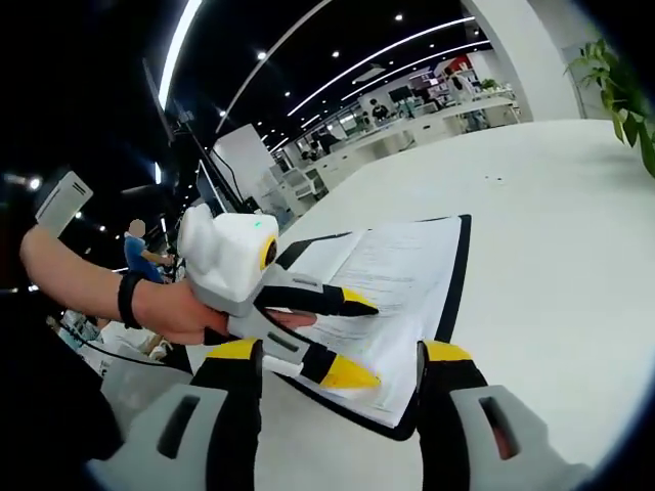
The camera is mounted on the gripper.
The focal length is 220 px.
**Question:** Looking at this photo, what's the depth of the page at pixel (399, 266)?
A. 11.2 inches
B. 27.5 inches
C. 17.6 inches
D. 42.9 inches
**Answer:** A

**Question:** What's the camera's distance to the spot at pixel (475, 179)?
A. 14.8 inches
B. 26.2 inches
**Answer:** A

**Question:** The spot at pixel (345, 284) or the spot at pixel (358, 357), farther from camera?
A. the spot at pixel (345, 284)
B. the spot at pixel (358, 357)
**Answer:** A

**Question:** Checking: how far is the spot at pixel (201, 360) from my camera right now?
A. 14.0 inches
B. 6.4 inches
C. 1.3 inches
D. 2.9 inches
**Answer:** A

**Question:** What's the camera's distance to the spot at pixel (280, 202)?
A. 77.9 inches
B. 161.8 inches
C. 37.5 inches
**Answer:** B

